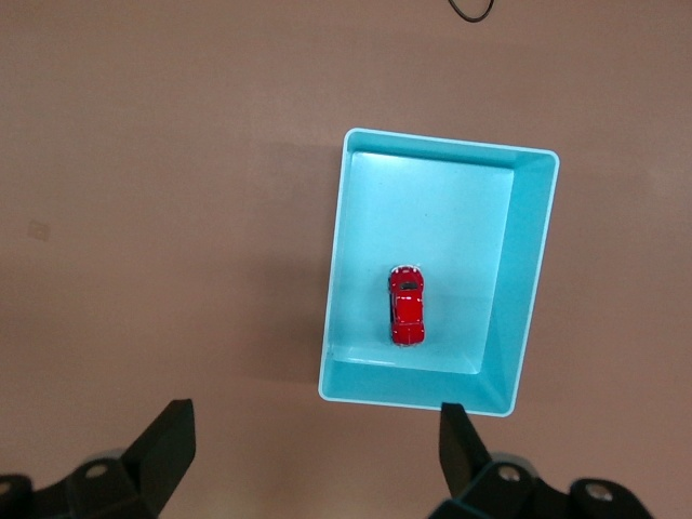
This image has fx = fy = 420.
For this image, is the surface at column 553, row 67 less than 31cm away from the camera? (yes/no) -> no
Tell me the distance from the viewpoint to the surface at column 237, row 167. (in centimeters) -> 55.7cm
How far is the surface at column 197, row 279 from me, looking through this camera, in centimeters? -> 58.0cm
distance camera the surface at column 269, row 37
(in centimeters) -> 53.2cm
